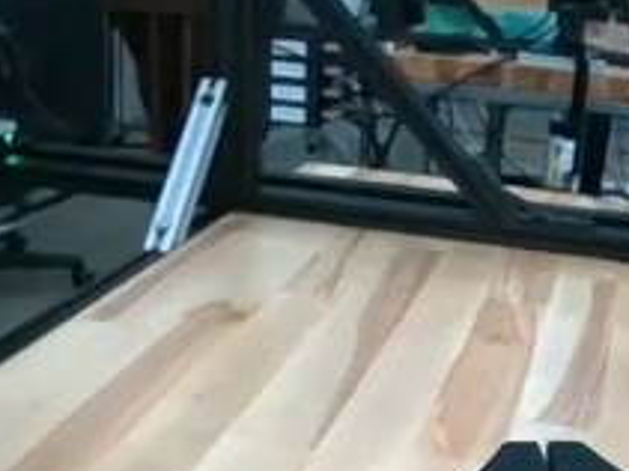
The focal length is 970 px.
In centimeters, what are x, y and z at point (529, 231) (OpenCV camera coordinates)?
(17.7, -0.4, 78.2)

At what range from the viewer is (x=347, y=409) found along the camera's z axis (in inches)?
20.04

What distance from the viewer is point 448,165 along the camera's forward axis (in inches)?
31.98

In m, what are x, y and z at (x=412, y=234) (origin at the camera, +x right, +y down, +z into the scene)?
(0.085, -0.001, 0.814)

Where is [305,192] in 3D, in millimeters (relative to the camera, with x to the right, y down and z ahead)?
(-4, -36, 871)

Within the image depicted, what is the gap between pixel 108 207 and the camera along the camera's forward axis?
3.021ft

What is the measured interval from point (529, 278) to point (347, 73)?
0.852 feet

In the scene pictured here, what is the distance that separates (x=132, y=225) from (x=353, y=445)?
0.424 m

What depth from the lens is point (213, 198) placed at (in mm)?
859

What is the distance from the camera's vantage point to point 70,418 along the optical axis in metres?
0.502

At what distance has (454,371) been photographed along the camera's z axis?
21.80 inches

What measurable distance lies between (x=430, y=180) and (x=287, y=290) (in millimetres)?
275

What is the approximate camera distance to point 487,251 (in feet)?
2.522

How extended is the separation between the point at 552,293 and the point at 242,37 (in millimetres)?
325

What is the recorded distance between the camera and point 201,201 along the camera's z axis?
0.855 m

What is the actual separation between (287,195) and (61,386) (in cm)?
35.7

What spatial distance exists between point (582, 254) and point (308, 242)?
219 millimetres

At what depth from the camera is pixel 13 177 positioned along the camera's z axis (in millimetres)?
964
